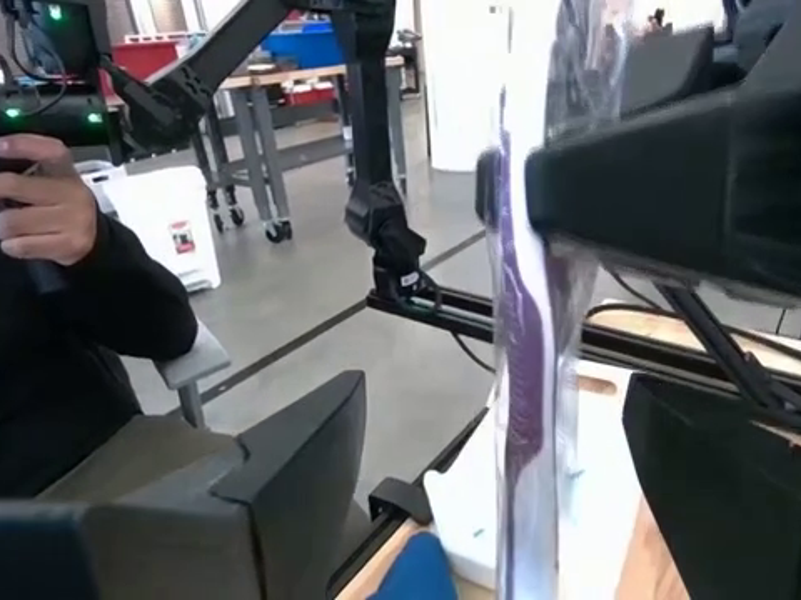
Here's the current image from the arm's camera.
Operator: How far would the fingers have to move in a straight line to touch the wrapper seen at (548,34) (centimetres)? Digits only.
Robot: 6.5
